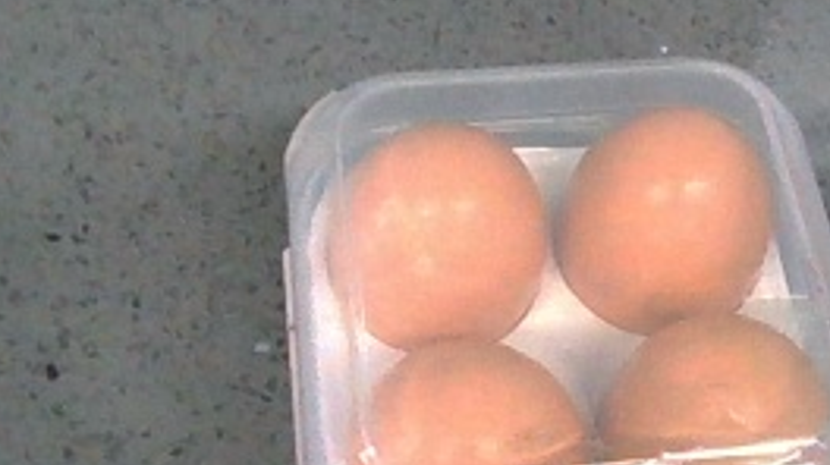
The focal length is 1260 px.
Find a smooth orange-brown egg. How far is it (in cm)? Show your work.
Location: (473, 441)
Edges: (356, 455), (589, 455)
Size in pixels = 589 - 356 = 233 px
Real size ≈ 3.9 cm
Depth = focal length * real size / size in pixels = 1260 * 3.9 / 233 = 21.1 cm
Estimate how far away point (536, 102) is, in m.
0.234
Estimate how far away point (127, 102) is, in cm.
29.6
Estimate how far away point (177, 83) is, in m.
0.301
